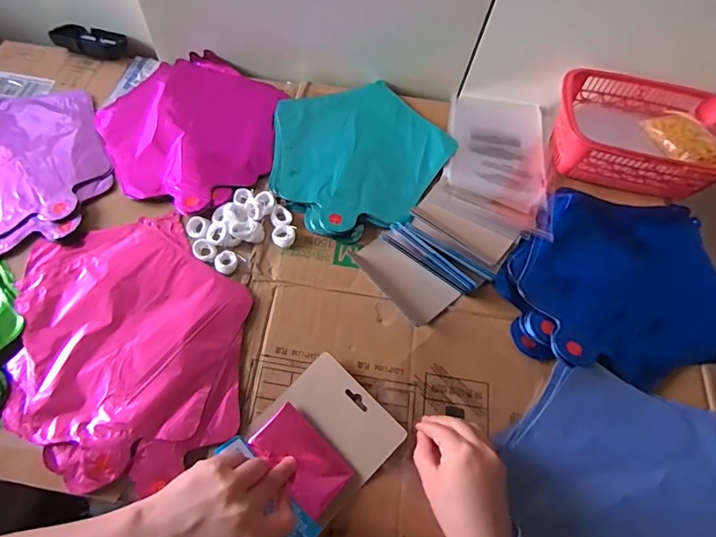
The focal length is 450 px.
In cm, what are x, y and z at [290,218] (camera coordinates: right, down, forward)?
(-8.4, -6.2, 54.2)

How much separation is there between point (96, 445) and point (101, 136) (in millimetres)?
402

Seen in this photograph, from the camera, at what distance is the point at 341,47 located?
0.638 meters

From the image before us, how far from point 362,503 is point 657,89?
2.092 ft

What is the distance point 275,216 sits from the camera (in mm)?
540

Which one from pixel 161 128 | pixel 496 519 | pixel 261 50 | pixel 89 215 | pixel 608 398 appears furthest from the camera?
pixel 261 50

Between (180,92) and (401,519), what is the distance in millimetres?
605

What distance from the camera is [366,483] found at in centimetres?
42.8

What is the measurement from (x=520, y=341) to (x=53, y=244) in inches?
21.46

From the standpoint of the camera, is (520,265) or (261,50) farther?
(261,50)

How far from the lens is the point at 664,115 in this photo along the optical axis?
2.021ft

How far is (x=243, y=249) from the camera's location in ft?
1.716

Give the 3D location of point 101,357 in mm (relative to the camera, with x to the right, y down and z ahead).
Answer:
(-268, 93, 441)

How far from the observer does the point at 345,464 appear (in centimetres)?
43.1

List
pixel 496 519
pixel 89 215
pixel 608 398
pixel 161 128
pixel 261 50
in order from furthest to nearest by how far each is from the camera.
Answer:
1. pixel 261 50
2. pixel 161 128
3. pixel 89 215
4. pixel 608 398
5. pixel 496 519

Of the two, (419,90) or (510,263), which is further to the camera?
(419,90)

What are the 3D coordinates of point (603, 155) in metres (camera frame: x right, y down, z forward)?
(0.291, -0.135, 0.565)

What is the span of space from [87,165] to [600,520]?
0.687 metres

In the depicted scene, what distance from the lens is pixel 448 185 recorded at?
0.574 metres

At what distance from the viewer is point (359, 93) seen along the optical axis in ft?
2.180

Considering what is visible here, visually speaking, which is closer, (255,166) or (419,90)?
(255,166)

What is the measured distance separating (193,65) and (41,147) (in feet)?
0.822

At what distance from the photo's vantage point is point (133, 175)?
1.796 feet
